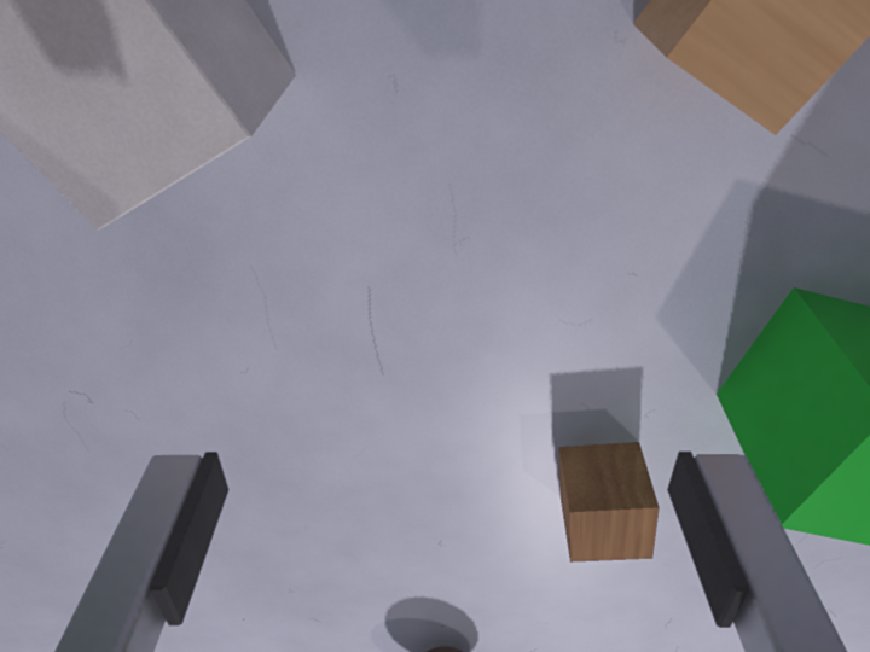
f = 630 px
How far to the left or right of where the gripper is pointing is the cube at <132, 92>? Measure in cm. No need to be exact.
Left 6 centimeters
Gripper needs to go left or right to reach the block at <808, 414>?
Right
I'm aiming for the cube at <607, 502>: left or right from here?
Right
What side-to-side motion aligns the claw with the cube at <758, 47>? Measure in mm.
Right 59 millimeters
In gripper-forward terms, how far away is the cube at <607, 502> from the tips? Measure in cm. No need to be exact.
6 centimeters
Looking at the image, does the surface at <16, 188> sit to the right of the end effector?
No
